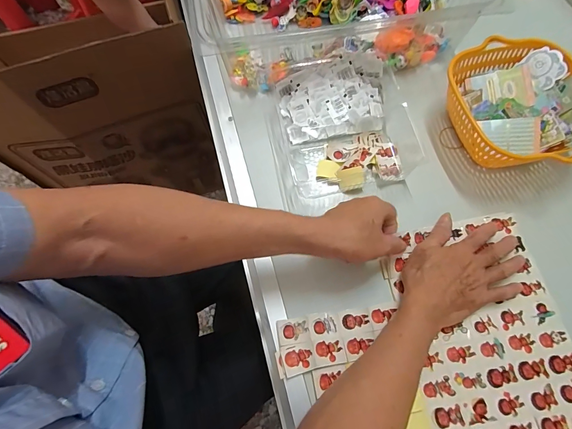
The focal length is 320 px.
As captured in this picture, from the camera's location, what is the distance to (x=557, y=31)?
2.034 feet

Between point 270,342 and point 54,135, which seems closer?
point 270,342

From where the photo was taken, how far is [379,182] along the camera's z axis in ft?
1.595

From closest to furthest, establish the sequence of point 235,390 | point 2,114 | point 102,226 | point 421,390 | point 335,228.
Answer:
1. point 102,226
2. point 335,228
3. point 421,390
4. point 235,390
5. point 2,114

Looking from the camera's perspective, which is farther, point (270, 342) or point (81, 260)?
point (270, 342)

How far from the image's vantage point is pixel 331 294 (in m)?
0.428

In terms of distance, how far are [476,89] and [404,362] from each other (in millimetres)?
432

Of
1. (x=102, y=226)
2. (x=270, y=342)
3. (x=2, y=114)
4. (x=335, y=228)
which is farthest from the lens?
(x=2, y=114)

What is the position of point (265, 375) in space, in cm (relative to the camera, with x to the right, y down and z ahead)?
(-3.2, 25.6, 50.7)

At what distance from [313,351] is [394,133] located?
0.347 metres

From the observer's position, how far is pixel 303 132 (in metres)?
0.507

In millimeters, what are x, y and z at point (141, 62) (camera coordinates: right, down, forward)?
(-309, -325, 697)

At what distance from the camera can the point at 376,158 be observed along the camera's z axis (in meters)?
0.482

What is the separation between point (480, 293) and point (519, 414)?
14.1 cm

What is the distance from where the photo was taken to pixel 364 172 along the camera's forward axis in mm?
470

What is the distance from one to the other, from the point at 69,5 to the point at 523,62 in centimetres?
200.9

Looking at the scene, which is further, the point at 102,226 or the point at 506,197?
the point at 506,197

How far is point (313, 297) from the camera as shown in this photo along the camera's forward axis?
0.427m

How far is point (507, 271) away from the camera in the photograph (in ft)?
1.308

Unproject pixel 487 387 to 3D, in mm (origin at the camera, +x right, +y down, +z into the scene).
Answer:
(241, 206, 372)

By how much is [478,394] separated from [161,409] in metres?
0.428

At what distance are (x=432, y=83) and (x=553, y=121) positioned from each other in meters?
0.193

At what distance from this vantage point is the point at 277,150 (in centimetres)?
50.0
